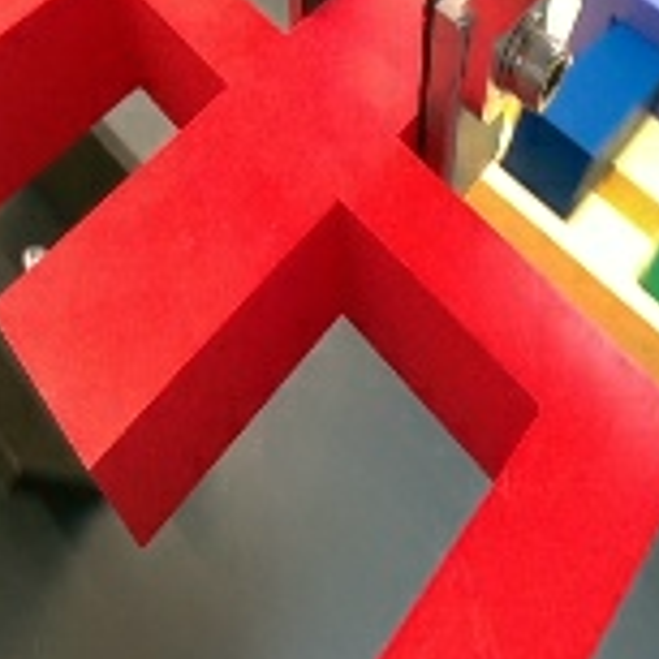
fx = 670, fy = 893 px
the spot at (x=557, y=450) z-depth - 0.098 m
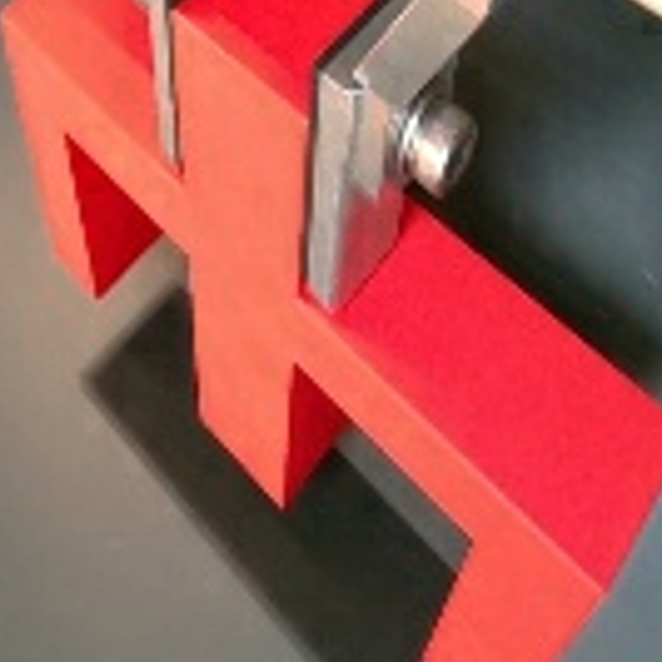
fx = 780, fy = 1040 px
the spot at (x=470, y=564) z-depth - 0.146 m
